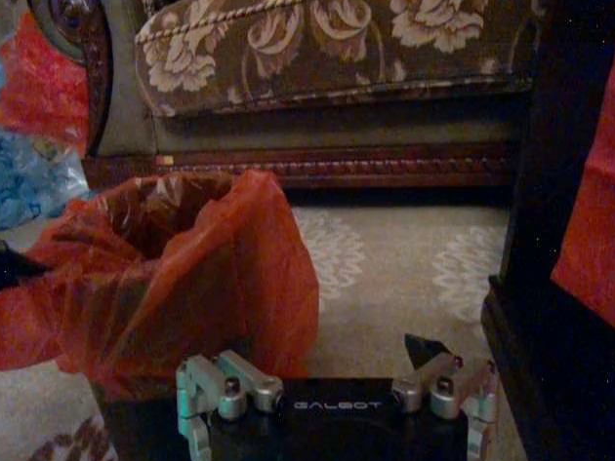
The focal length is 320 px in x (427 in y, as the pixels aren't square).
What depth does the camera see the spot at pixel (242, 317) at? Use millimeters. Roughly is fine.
325

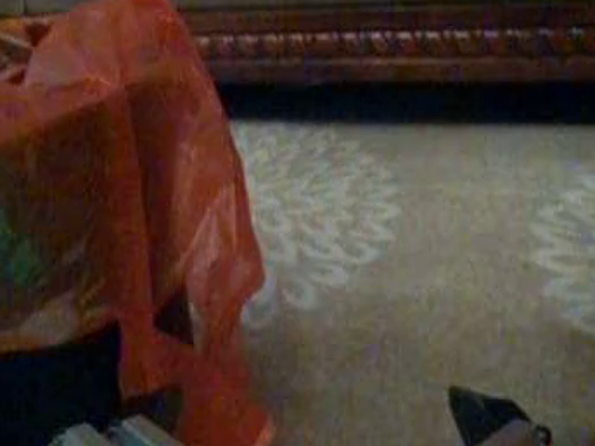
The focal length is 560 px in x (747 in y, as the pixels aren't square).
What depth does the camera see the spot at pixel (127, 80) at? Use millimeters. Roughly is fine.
288

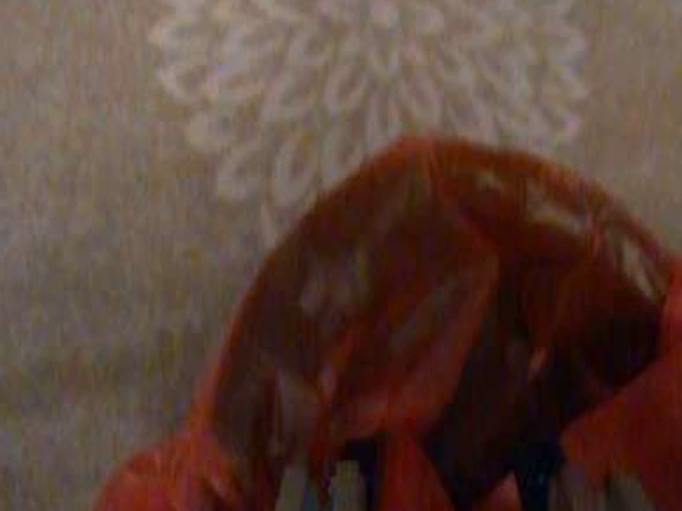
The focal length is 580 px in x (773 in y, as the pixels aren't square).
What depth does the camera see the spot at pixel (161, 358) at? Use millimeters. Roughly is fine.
476

